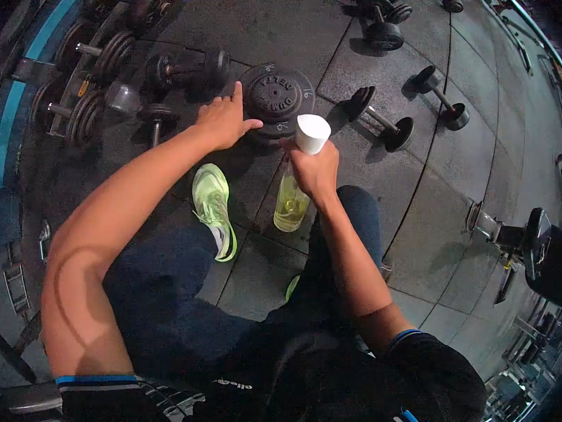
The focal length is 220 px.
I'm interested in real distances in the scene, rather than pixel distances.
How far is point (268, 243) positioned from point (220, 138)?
446 millimetres

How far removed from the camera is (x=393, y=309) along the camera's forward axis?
313mm

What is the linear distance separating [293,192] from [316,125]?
0.554 ft

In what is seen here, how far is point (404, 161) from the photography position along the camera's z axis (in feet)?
2.302

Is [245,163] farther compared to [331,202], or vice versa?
[245,163]

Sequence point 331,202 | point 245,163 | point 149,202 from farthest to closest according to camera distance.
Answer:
point 245,163 > point 331,202 > point 149,202

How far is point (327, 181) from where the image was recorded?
1.104ft

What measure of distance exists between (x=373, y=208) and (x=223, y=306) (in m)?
0.648

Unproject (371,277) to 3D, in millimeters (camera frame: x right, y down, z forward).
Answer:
(160, 115, 344)

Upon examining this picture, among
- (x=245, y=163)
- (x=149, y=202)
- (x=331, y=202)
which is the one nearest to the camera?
(x=149, y=202)

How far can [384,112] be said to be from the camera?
2.164 feet

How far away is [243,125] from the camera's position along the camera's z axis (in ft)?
1.211

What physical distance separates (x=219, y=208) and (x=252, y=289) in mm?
315

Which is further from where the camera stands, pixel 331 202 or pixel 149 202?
pixel 331 202

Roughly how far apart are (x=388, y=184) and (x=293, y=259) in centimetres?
42.8

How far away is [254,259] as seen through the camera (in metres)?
0.708

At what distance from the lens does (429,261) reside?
0.775 m

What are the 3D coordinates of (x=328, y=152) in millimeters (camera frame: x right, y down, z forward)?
(76, -94, 335)

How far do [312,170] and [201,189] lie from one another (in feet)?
1.308

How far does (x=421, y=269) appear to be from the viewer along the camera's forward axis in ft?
2.531

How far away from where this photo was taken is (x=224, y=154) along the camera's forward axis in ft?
2.159

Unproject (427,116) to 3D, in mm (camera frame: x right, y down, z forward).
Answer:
(599, -383, 673)
